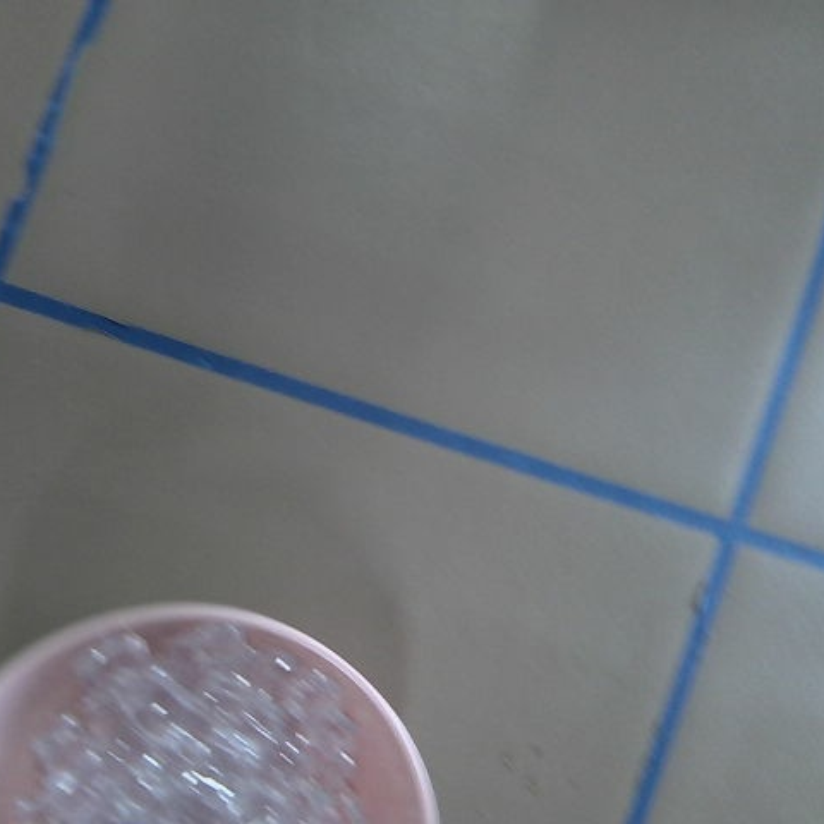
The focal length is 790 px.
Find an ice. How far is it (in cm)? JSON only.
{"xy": [210, 728], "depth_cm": 35.4}
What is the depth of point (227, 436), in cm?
39.8
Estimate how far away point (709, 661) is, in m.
0.417
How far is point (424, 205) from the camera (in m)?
0.408
